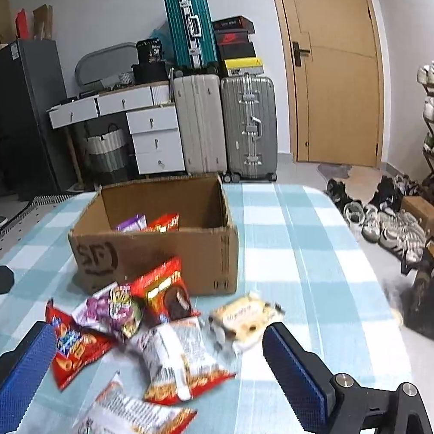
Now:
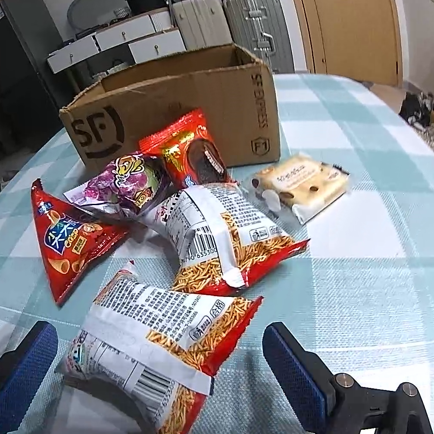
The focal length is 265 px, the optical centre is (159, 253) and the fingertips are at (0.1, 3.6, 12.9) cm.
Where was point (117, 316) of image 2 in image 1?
[113, 414]
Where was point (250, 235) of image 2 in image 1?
[197, 368]
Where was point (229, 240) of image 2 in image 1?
[183, 371]
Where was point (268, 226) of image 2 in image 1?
[210, 363]
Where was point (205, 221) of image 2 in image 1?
[169, 359]
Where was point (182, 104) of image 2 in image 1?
[164, 252]
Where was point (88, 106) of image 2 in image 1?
[92, 237]
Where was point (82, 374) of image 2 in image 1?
out of view
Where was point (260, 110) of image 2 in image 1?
[224, 261]
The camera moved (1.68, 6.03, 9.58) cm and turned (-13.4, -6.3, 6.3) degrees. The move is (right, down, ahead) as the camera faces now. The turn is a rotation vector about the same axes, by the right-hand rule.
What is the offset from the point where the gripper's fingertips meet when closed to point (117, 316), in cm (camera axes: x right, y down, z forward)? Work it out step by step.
Match in image 1: (113, 414)
Lens distortion: too large to triangulate
Depth by eye ≈ 12.9 cm
Right of the camera = (x - centre x) × depth / focal length = (117 - 159) × 12.9 / 265 = -2.0 cm
Down from the camera = (y - centre y) × depth / focal length = (316 - 253) × 12.9 / 265 = 3.1 cm
From the fingertips = (right, down, depth) - fingertips = (-2.0, 3.1, 12.9) - (0.1, 3.6, 12.9) = (-2.1, -0.5, 0.0) cm
Between the fingers? maybe
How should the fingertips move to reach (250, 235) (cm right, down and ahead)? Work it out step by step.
Match in image 1: (197, 368)
Lens distortion: too large to triangulate
Depth by eye ≈ 15.7 cm
Right of the camera ≈ 5.7 cm
Down from the camera ≈ -1.1 cm
From the fingertips = (right, down, depth) - fingertips = (5.7, -1.1, 15.7) - (0.1, 3.6, 12.9) = (5.6, -4.7, 2.8) cm
Between the fingers? no
